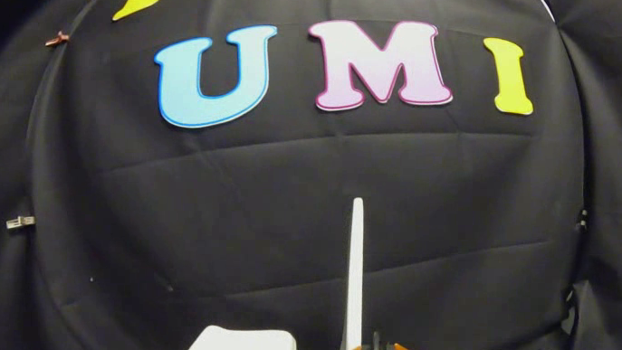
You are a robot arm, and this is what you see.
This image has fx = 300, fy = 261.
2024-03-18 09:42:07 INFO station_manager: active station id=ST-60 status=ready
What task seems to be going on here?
Unclear from this view
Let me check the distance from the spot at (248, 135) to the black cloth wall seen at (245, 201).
18.1cm.
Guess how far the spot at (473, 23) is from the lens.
76.6cm.
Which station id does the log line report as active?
ST-60
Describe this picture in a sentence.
Colourful cut-out letters are fixed to a creased black cloth backdrop, with a thin white stick-like object and part of a white object at the bottom of the view.
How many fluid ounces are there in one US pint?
One US pint is 16 US fluid ounces.
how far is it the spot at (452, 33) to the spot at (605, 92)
63.9cm.
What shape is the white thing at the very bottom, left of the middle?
The visible part is a flat-topped block shape with rounded corners.
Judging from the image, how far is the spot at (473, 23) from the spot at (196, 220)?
106.5cm.
